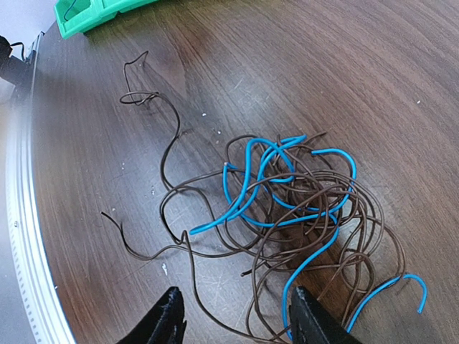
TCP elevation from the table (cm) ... 6
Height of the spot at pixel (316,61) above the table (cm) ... 0
